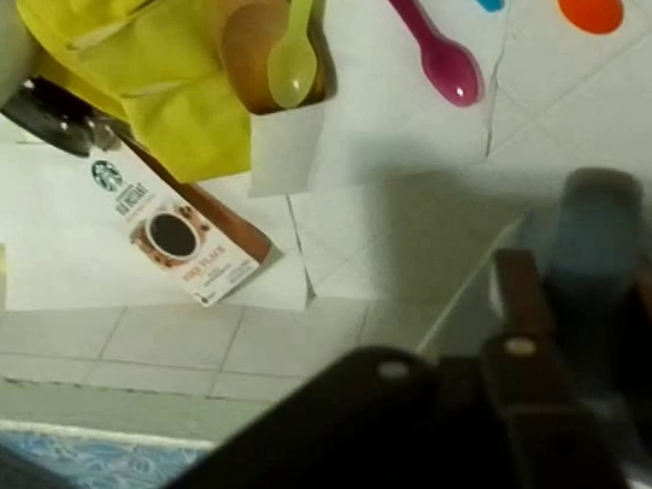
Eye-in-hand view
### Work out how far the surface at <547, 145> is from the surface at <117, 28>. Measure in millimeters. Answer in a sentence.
The segment joining the surface at <547, 145> and the surface at <117, 28> has a length of 310 millimeters.

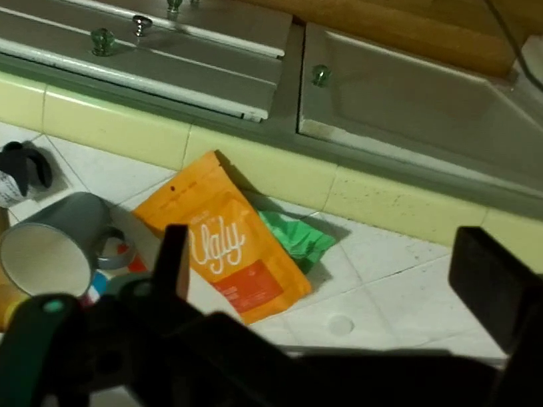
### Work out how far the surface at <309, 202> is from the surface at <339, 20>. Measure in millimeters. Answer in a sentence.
The segment joining the surface at <309, 202> and the surface at <339, 20> has a length of 966 millimeters.

